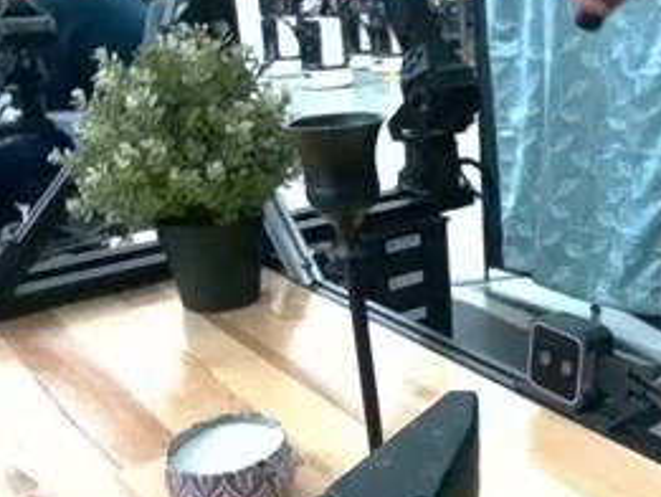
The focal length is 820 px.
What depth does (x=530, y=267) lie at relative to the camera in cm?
291.2

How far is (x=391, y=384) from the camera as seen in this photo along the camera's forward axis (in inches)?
21.87

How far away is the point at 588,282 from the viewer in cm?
273.4

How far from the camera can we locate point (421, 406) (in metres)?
0.52

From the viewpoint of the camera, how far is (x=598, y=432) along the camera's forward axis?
1.505 feet

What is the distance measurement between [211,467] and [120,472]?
0.317 ft

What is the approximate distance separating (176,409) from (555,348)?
0.25 metres

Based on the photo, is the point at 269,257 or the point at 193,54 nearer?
the point at 193,54

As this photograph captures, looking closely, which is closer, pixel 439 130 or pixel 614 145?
pixel 439 130

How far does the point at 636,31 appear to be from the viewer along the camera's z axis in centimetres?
246.7

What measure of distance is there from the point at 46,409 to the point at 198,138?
8.46 inches

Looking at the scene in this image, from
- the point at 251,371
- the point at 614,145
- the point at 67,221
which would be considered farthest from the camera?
the point at 614,145

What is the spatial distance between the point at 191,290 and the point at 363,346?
448 mm

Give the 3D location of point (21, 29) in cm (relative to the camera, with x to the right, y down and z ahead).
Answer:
(-54.8, -39.7, 167.7)

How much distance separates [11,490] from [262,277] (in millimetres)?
311

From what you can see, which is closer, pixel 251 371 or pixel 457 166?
pixel 251 371

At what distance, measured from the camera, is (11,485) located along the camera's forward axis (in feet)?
1.62

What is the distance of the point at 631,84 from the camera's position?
2.53 m

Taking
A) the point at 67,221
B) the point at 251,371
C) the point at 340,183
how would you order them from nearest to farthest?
1. the point at 340,183
2. the point at 251,371
3. the point at 67,221

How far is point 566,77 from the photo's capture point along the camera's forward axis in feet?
8.89

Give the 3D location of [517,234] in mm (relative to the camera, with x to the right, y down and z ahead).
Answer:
(684, -54, 2943)

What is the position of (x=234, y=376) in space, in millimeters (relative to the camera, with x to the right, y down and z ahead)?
(-65, 91, 601)

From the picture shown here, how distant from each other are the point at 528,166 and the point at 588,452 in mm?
2523
